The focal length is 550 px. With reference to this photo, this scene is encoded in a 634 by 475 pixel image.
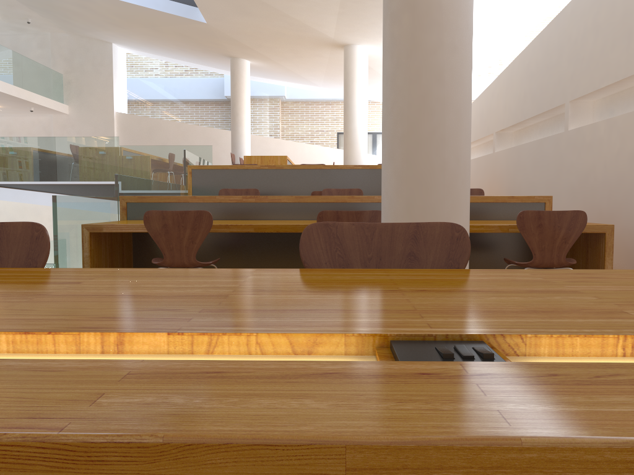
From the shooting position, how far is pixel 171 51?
12.8m

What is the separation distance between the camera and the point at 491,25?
774 cm

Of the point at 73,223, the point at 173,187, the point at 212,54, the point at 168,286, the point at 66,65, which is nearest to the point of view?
the point at 168,286

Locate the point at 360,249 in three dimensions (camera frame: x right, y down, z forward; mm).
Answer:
(99, 28, 1268)

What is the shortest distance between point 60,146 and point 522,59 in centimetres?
750

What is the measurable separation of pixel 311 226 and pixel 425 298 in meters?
0.57

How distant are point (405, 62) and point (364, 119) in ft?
23.7

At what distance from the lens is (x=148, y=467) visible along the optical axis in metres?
0.30

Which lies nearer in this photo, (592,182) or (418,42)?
(418,42)

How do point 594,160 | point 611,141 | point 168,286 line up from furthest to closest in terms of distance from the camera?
point 594,160 → point 611,141 → point 168,286

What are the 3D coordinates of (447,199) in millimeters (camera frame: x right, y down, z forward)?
(595, -174, 2508)

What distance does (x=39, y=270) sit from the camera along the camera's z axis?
1.02 metres

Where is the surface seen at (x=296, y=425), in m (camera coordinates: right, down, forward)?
(-0.01, 0.11, 0.31)

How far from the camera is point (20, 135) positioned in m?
13.9

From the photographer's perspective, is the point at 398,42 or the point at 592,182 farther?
the point at 592,182

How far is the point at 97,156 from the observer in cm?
944

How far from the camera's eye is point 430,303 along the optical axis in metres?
0.69

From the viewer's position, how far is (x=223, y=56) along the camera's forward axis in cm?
1205

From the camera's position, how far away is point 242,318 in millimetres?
605

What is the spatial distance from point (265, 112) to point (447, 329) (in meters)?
13.9

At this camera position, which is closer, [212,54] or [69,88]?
[212,54]

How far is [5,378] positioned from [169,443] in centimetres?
17

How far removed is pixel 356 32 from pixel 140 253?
20.0ft
